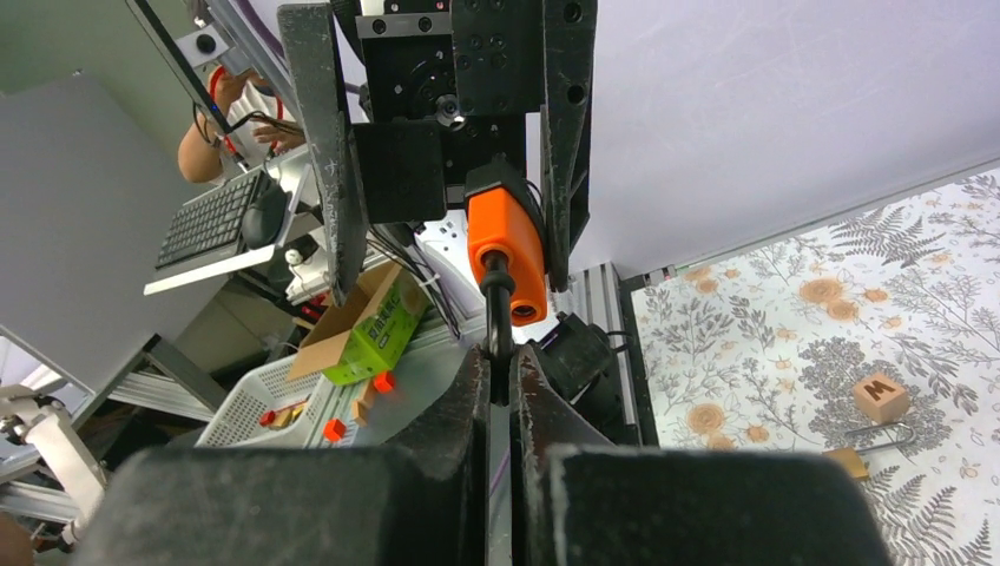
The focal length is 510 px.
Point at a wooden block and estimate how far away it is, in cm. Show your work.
Location: (880, 395)
Edge pixels: (865, 413), (895, 383)
Apparent size = √((895 - 865)² + (413 - 383)²) = 42 px
Physical size ≈ 3.7 cm
Distance = focal length · physical size / apparent size = 510 · 3.7 / 42 = 44.9 cm
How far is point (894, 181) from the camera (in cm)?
73.8
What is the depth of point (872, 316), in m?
0.554
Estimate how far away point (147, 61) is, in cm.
212.9
